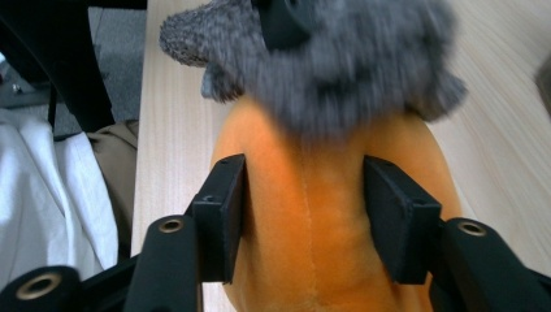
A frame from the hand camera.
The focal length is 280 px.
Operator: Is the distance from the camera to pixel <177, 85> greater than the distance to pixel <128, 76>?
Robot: No.
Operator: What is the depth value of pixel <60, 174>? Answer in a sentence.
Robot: The depth of pixel <60, 174> is 26.9 cm.
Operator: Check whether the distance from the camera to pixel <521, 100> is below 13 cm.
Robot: No.
